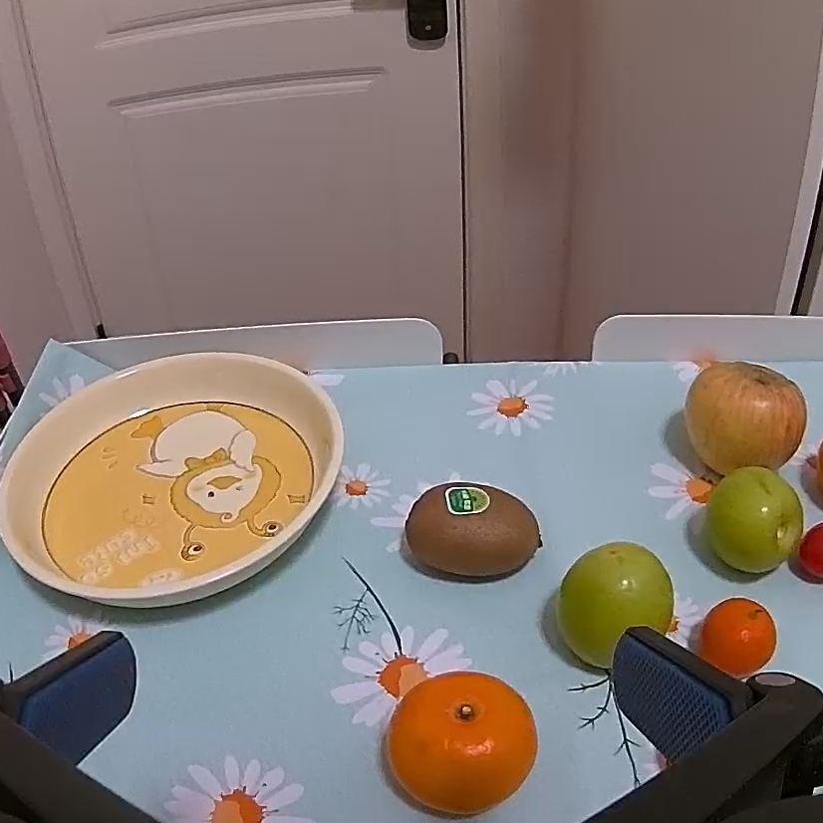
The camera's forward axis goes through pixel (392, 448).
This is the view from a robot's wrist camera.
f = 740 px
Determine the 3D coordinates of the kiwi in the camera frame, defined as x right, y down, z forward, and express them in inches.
(1.7, 1.2, 13.7)

